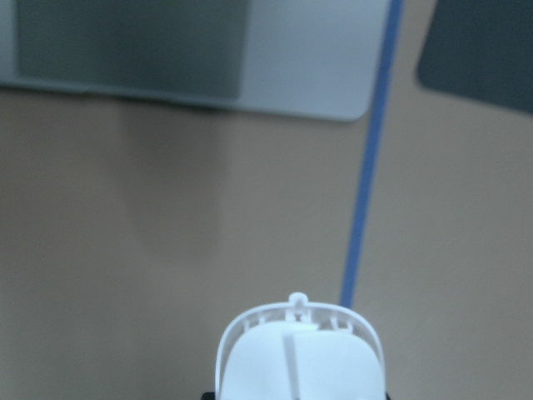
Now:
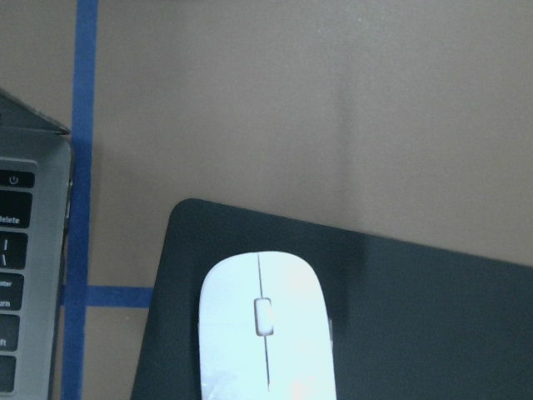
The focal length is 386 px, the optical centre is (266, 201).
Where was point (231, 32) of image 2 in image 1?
out of view
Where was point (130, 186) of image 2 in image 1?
out of view
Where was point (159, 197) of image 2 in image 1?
out of view
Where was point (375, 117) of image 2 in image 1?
out of view
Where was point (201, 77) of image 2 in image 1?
out of view
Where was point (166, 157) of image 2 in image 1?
out of view
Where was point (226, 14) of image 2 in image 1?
out of view
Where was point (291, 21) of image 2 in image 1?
out of view
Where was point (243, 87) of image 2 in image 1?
out of view
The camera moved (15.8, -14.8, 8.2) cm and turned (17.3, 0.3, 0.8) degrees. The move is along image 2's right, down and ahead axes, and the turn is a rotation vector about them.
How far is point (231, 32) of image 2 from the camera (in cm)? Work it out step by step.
Same point in image 1: out of view, so can't triangulate
Depth by eye: about 18.5 cm
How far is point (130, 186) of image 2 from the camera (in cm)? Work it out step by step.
Same point in image 1: out of view, so can't triangulate
Depth by eye: about 18.3 cm
